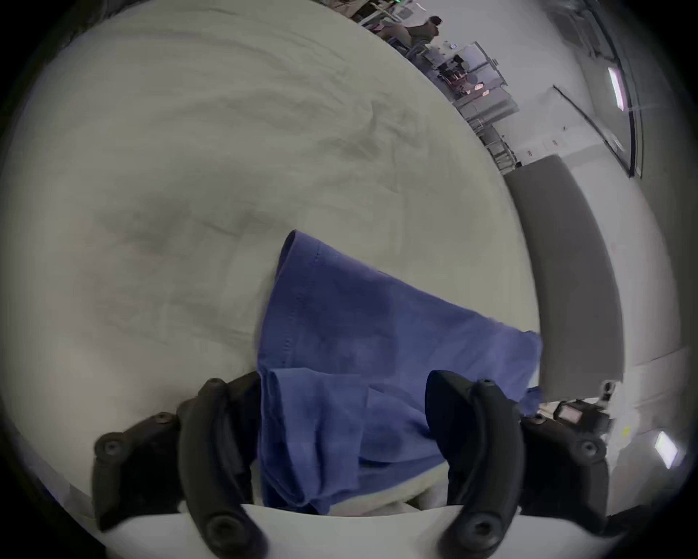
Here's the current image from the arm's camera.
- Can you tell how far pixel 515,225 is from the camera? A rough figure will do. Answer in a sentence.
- The distance from the camera to pixel 515,225 is 75 cm.
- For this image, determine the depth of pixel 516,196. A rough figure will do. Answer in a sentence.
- From the lens, pixel 516,196 is about 99 cm away.
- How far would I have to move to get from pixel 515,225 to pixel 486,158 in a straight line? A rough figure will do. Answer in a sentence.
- The distance of pixel 515,225 from pixel 486,158 is about 39 cm.
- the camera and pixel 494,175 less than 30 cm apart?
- No
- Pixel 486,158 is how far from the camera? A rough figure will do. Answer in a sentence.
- Pixel 486,158 has a depth from the camera of 80 cm.
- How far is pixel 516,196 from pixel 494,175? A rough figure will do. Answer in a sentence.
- distance from pixel 516,196 to pixel 494,175 is roughly 44 cm
